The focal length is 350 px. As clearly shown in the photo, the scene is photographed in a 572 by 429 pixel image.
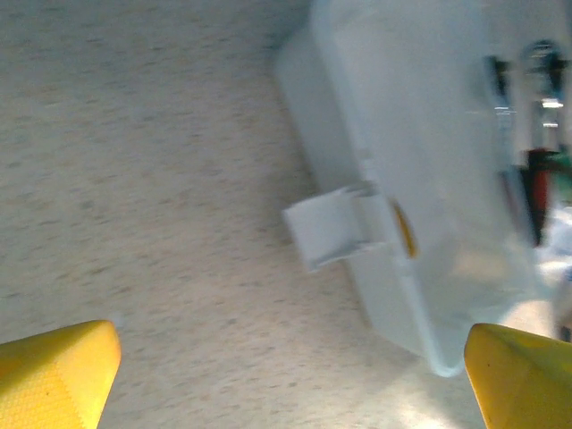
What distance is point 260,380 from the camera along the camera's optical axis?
251mm

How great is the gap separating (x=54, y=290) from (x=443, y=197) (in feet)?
1.084

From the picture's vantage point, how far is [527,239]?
0.864 ft

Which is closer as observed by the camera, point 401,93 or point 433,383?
point 401,93

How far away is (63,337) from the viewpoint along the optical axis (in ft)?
0.262

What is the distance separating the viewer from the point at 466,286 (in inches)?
12.65

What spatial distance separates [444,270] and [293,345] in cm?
18.2

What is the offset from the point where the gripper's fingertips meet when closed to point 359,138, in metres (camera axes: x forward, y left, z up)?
(0.110, -0.042, 0.078)

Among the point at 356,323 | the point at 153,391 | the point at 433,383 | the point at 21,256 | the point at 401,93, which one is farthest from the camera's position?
the point at 433,383

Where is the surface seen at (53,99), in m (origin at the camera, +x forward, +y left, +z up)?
(0.189, 0.128, 0.063)

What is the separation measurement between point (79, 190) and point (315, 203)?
14.1cm

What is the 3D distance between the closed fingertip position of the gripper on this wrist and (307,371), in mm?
200

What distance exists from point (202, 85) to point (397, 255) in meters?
0.168

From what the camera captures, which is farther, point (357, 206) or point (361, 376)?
point (361, 376)

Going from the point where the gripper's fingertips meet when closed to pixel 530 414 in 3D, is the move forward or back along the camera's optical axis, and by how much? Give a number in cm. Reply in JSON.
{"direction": "back", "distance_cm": 2.4}

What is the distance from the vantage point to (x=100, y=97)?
20.0 centimetres

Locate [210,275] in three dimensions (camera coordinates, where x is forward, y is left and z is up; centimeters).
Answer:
(23.3, 5.0, -4.1)

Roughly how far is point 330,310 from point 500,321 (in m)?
0.135

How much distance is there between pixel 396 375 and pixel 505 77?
262mm

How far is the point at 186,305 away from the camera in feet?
0.739

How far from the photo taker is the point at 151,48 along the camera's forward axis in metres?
0.213

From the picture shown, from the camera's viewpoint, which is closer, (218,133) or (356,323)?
(218,133)

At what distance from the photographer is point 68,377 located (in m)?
0.074

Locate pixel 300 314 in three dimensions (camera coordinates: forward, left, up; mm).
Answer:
(268, -11, -77)

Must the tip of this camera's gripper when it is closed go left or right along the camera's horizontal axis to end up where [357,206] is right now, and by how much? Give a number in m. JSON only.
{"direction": "right", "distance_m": 0.045}

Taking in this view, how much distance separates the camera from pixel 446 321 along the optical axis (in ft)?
0.892

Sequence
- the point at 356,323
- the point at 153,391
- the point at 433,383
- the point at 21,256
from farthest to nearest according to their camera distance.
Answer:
the point at 433,383 > the point at 356,323 > the point at 153,391 > the point at 21,256
